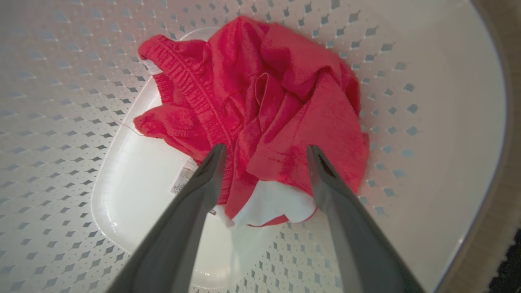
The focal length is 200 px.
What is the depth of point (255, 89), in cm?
15.0
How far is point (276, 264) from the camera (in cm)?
17.9
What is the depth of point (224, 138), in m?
0.15
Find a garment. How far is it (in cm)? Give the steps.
Position in the image: (276, 93)
Opposite edges: (231, 21), (268, 225)
Span in the image = sqrt((268 - 231)^2 + (225 - 21)^2) = 207 px
Actual span ≈ 15.9 cm
Depth = focal length * actual span / span in the image = 200 * 15.9 / 207 = 15.4 cm
